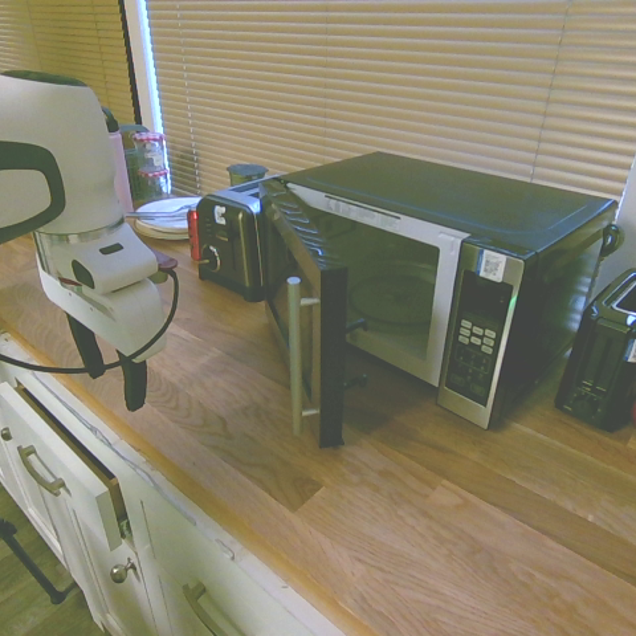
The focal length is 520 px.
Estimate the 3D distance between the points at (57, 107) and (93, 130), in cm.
3.3
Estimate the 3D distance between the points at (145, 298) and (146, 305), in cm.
0.6
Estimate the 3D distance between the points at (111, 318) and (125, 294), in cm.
3.9
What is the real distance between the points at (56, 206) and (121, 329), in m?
0.127
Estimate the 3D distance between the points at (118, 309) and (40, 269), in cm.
17.8
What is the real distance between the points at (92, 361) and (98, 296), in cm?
17.8
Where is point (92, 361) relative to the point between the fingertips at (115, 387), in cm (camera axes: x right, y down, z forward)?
-3.2, -3.1, 0.8
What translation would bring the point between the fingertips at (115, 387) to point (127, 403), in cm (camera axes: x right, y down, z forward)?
2.7, 1.3, -3.7
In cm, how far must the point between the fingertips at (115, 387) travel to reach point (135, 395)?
5.4
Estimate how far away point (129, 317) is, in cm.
48.5
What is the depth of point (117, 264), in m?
0.478
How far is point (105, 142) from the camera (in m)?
0.468
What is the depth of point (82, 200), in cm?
46.9
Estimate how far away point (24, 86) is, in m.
0.413
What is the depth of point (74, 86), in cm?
43.4
